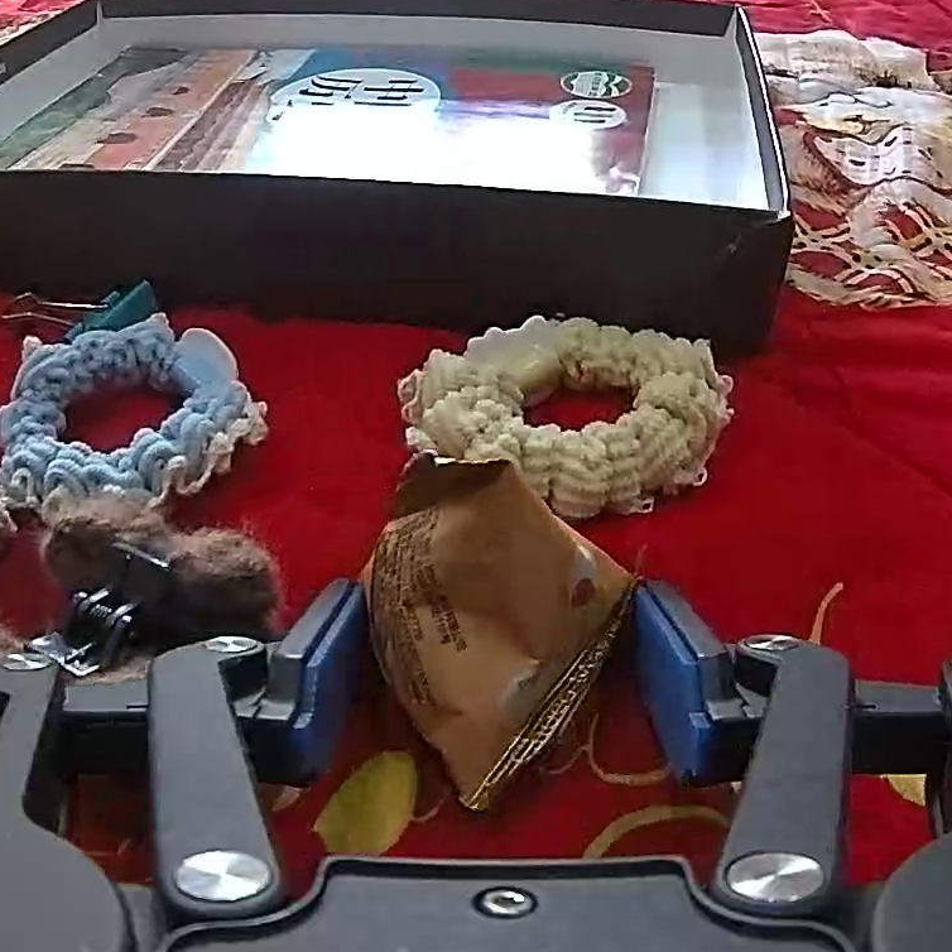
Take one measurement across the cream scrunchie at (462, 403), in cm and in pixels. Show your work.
Actual size ~ 6.8 cm
Edge pixels: (399, 387), (715, 443)
Size in the image = sqrt((715 - 399)**2 + (443 - 387)**2) = 321 px
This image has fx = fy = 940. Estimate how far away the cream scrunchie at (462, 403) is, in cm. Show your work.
Depth = focal length * actual size / size in the image = 940 * 6.8 / 321 = 19.9 cm
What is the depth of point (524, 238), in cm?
23.0
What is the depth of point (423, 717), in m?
0.123
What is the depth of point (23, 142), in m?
0.350
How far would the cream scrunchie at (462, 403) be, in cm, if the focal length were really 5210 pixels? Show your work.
Depth = focal length * actual size / size in the image = 5210 * 6.8 / 321 = 110.4 cm
